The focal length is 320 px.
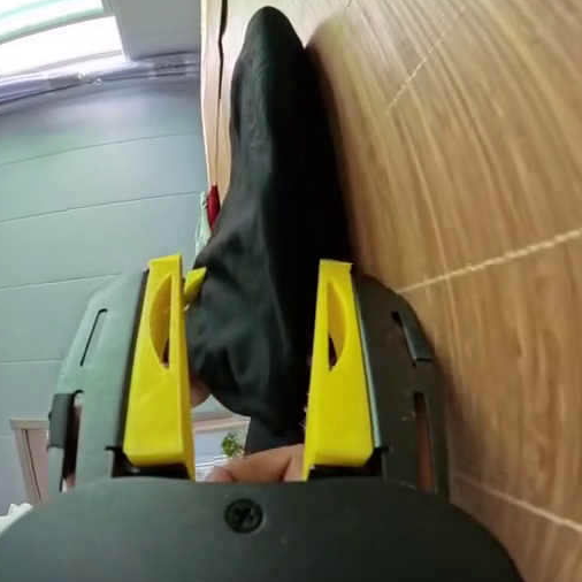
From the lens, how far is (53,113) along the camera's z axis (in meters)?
2.283

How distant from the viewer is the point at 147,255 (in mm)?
2370

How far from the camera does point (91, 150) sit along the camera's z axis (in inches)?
93.18

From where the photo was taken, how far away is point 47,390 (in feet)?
6.677
